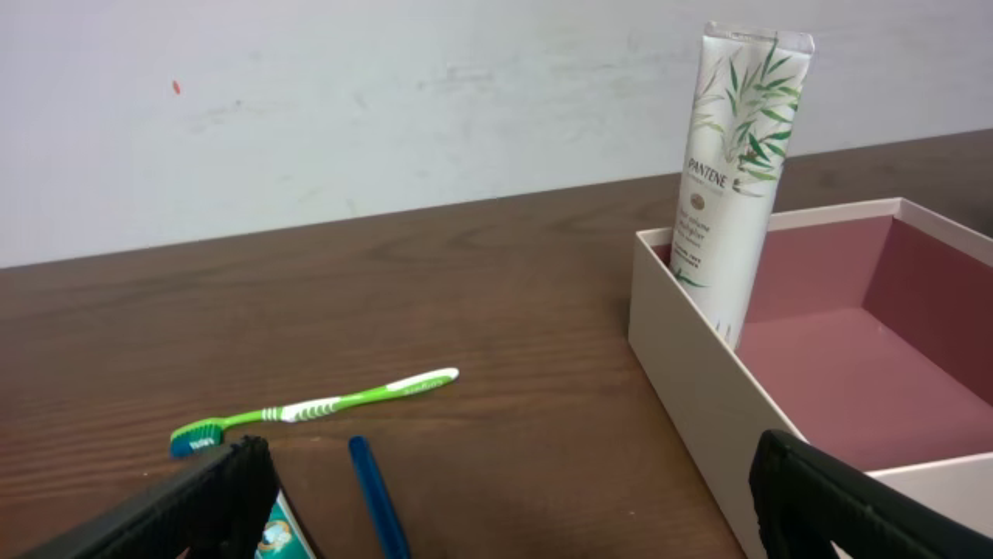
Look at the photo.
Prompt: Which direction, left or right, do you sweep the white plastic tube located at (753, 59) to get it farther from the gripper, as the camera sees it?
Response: Right.

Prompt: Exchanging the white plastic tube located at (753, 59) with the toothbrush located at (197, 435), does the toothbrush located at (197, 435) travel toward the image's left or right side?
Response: Right.

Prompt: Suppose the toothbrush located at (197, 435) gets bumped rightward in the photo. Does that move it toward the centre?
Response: Yes.

